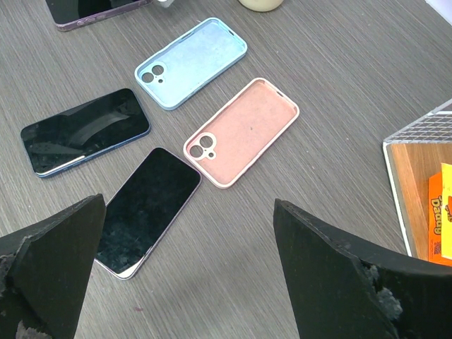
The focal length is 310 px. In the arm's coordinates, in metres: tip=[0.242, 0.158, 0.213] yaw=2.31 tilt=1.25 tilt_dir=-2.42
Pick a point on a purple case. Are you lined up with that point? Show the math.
Purple case: pixel (90, 19)
Spot straight below the gripper: (180, 251)
Gap right in the picture ≈ -0.133 m
Gap up in the picture ≈ 0.317 m
Picture right, in the arm's axes = (cos(yaw), sin(yaw)) = (cos(2.31), sin(2.31)) = (-0.674, 0.739)
Picture up, in the arm's axes = (-sin(yaw), cos(yaw)) = (-0.739, -0.674)
Move = gap right × picture right + gap up × picture up = -0.133 × (-0.674, 0.739) + 0.317 × (-0.739, -0.674) = (-0.145, -0.312) m
Goal = tip + move = (0.242, 0.158) + (-0.145, -0.312) = (0.097, -0.154) m
Length of the move = √((-0.145)² + (-0.312)²) = 0.344 m
Lined up (within 0.02 m)? 0.344 ≥ 0.02, so no
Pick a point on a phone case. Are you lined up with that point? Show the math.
Phone case: pixel (177, 70)
Spot straight below the gripper: (180, 251)
Gap right in the picture ≈ -0.008 m
Gap up in the picture ≈ 0.233 m
Picture right, in the arm's axes = (cos(yaw), sin(yaw)) = (cos(2.31), sin(2.31)) = (-0.674, 0.739)
Picture up, in the arm's axes = (-sin(yaw), cos(yaw)) = (-0.739, -0.674)
Move = gap right × picture right + gap up × picture up = -0.008 × (-0.674, 0.739) + 0.233 × (-0.739, -0.674) = (-0.167, -0.163) m
Goal = tip + move = (0.242, 0.158) + (-0.167, -0.163) = (0.075, -0.005) m
Length of the move = √((-0.167)² + (-0.163)²) = 0.233 m
Lined up (within 0.02 m)? 0.233 ≥ 0.02, so no
